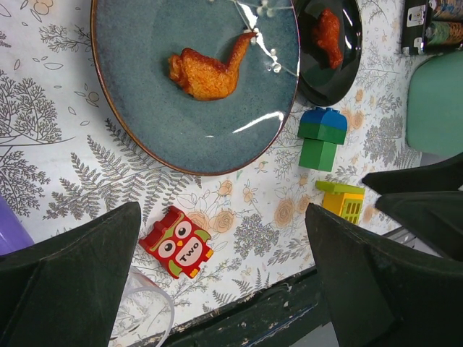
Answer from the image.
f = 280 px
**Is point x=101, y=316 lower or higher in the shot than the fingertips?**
lower

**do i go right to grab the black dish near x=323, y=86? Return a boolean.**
true

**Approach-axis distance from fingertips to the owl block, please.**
about 42 mm

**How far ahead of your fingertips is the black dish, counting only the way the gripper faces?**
about 246 mm

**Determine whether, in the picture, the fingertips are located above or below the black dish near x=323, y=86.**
below

